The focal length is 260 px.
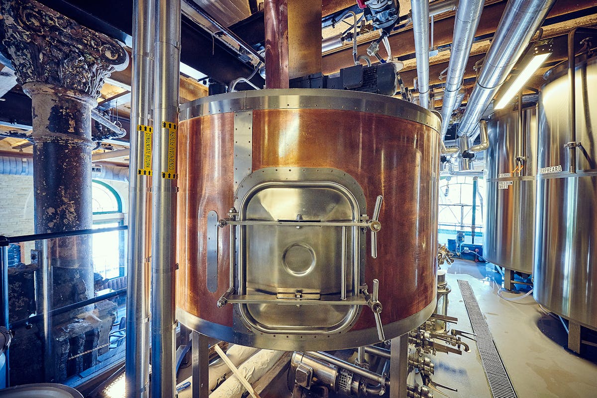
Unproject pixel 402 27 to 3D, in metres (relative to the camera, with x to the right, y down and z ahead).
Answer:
(1.29, -2.14, 3.26)

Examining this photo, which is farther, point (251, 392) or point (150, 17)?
point (251, 392)

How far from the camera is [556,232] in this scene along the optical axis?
3.45 meters

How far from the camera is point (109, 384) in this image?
2348mm

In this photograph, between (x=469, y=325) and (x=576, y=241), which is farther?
(x=469, y=325)

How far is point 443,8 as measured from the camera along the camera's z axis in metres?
2.22

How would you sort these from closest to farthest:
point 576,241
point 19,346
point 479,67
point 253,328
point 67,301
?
point 253,328 → point 19,346 → point 67,301 → point 576,241 → point 479,67

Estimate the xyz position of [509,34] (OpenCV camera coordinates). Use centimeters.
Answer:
(168, -131, 210)

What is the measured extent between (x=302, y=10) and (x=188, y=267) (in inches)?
93.8

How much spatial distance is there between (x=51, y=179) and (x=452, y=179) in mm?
17794

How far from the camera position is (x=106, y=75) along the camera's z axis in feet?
8.99

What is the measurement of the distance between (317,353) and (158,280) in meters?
2.08

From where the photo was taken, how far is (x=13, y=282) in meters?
2.32

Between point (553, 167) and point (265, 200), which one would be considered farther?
point (553, 167)

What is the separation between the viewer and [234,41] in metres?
2.89

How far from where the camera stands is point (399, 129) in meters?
1.75

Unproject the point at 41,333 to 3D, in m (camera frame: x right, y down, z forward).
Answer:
(-2.19, 1.14, 2.23)

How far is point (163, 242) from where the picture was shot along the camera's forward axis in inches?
69.4

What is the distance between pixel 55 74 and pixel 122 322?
3562 mm

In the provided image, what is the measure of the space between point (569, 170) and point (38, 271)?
5716 mm

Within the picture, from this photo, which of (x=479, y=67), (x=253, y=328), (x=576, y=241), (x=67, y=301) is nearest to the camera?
(x=253, y=328)

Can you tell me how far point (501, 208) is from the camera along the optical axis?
5.64 metres

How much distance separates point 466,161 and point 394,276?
22.3ft
